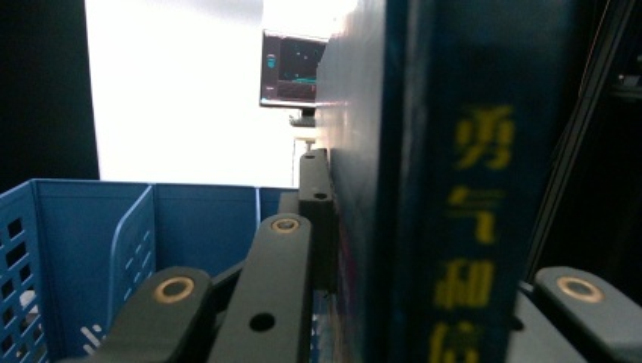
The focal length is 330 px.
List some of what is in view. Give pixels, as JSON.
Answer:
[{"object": "book", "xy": [423, 188]}]

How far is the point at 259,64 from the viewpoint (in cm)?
155.6

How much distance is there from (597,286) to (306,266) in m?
0.057

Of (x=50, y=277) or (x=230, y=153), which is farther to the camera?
(x=230, y=153)

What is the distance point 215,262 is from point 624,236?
152.0 cm

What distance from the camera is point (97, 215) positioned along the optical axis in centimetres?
25.8

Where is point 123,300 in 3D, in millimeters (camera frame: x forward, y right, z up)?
(204, -124, -74)

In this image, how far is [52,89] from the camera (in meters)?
0.904

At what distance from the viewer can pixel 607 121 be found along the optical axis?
1.236 m

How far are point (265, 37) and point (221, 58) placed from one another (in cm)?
23.0

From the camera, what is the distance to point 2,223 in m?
0.215

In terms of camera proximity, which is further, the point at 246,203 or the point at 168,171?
the point at 168,171

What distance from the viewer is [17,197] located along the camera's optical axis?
22.8 centimetres

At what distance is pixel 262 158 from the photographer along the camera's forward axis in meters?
1.697

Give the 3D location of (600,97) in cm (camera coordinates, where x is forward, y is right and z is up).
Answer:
(118.6, 101.8, 30.7)

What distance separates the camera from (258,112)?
5.298 feet

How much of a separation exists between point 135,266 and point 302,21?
65.32 inches

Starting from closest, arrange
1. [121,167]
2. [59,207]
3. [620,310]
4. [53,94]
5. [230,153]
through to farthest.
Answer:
[620,310] < [59,207] < [53,94] < [121,167] < [230,153]
